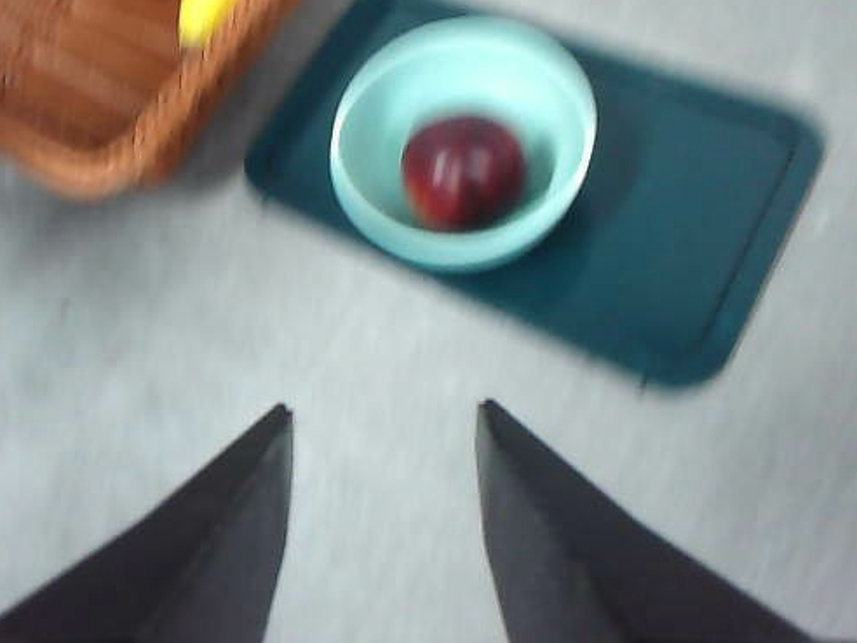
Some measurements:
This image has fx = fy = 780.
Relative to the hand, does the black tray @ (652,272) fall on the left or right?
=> Should be right.
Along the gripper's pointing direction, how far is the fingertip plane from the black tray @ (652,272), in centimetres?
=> It's 23.6 cm.
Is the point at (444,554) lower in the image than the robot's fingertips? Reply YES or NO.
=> YES.
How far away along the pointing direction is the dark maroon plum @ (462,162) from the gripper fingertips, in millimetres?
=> 236 mm forward.
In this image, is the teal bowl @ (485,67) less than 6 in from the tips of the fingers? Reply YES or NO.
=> NO
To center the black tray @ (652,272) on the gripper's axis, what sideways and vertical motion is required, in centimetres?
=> It's 12.7 cm right and 7.7 cm down in the gripper's frame.
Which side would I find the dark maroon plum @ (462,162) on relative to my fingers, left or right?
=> Right, judging by the image.
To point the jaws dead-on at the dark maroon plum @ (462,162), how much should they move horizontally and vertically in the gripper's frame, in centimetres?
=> Go 3.6 cm right and 2.3 cm down.
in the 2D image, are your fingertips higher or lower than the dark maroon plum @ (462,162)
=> The fingertips are lower in the 2D image.
